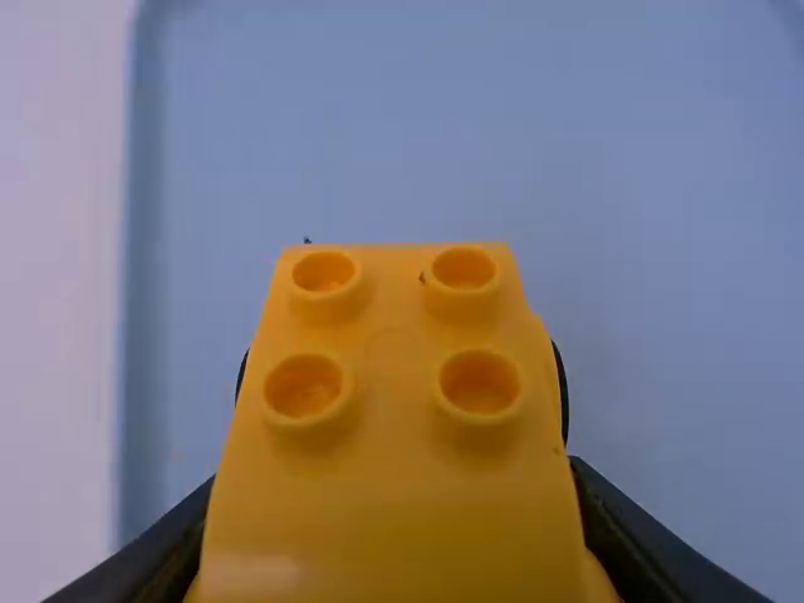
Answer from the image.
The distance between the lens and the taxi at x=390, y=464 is 5.7 cm.
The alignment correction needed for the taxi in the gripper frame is 0.2 cm left and 3.1 cm up.
